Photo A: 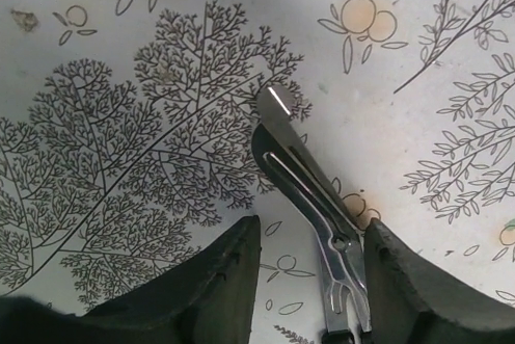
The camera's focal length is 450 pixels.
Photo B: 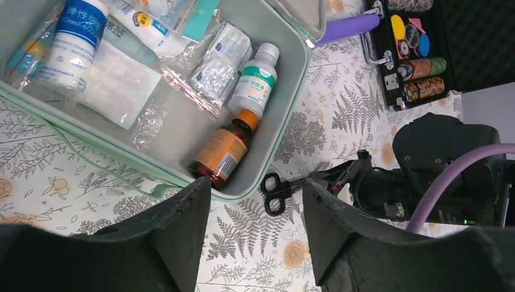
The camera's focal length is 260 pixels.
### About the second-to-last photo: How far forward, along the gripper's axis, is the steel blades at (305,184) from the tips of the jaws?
About 0.6 cm.

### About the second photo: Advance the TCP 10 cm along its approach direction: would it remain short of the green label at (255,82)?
yes

